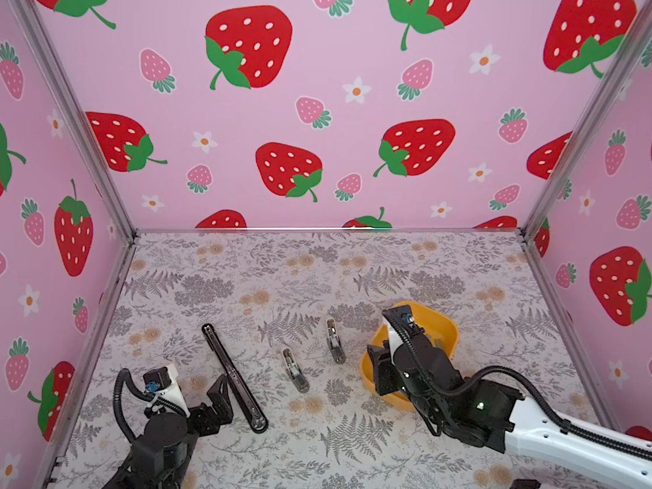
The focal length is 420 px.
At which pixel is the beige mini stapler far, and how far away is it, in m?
(334, 341), 0.987 m
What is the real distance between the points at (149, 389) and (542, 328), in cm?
91.0
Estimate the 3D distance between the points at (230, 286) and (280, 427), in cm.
40.0
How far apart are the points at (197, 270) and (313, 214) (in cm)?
36.8
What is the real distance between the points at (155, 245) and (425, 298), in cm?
76.5
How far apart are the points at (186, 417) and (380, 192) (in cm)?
78.4
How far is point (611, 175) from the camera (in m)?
0.943
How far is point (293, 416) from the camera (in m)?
0.897
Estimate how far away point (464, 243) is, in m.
1.217
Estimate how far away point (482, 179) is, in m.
1.145
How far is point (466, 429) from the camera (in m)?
0.545
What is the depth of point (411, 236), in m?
1.235
